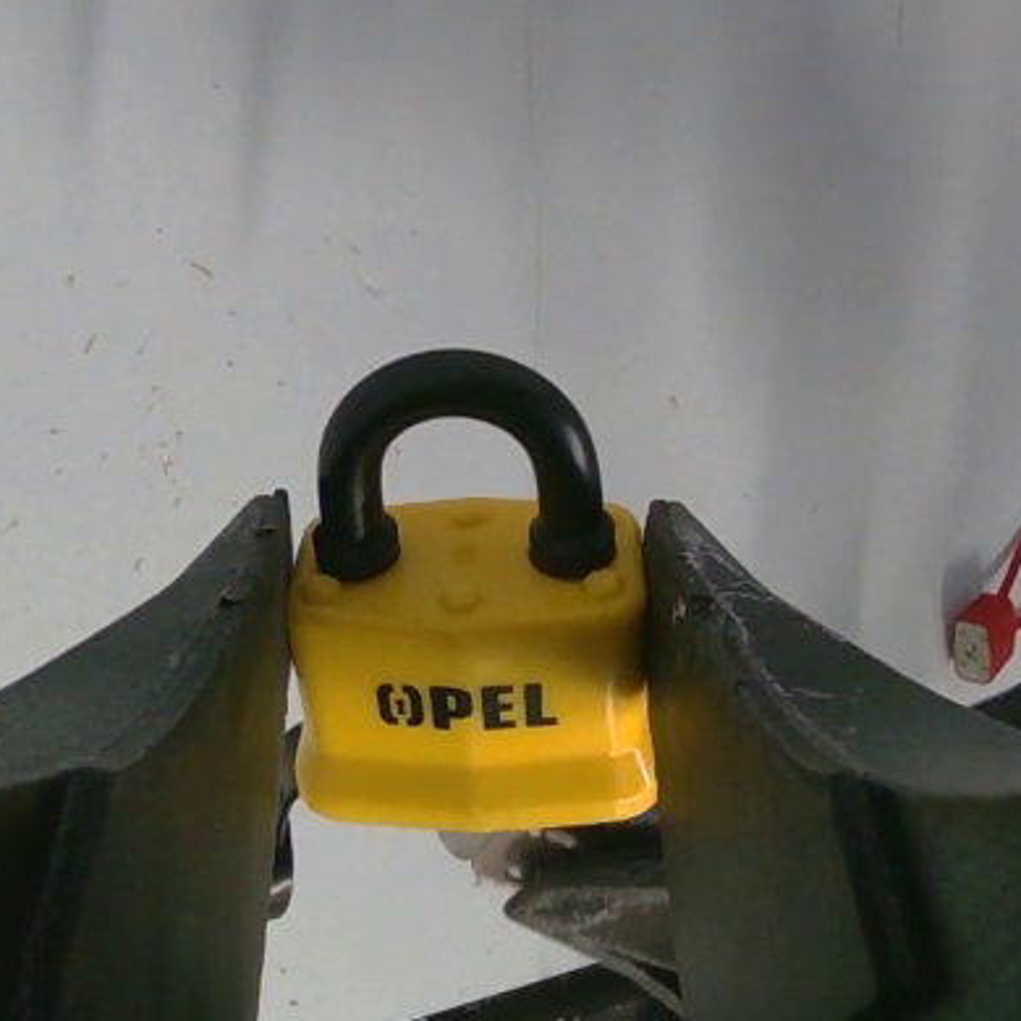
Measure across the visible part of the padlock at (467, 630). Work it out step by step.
Actual size ≈ 6.0 cm
Edge pixels: (454, 351), (478, 832)
Size in the image = √((478 - 454)² + (832 - 351)²) = 482 px
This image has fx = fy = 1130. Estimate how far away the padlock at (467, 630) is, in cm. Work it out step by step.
Depth = focal length × actual size / size in the image = 1130 × 6.0 / 482 = 14.1 cm
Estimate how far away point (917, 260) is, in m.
0.508
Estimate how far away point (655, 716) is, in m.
0.137
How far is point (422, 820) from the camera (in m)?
0.141
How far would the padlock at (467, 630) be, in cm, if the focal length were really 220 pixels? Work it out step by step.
Depth = focal length × actual size / size in the image = 220 × 6.0 / 482 = 2.7 cm
